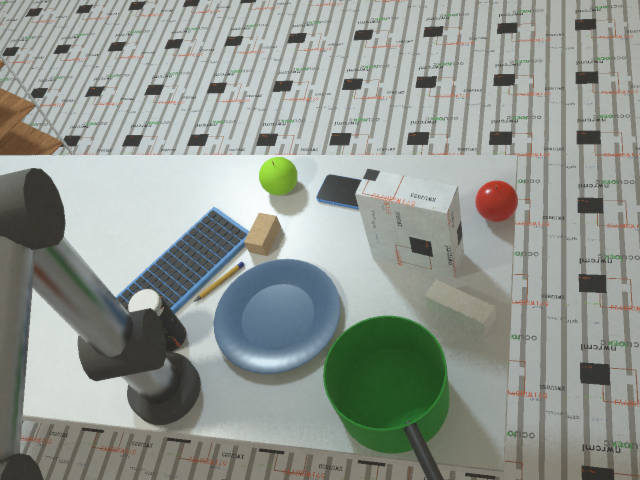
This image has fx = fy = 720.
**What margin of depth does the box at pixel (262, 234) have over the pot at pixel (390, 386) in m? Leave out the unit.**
0.21

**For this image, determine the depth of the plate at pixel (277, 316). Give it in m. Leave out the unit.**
1.39

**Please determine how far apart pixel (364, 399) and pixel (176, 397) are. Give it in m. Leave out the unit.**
0.34

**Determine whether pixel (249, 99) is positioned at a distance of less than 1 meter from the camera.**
No

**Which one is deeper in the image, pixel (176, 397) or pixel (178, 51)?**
pixel (178, 51)

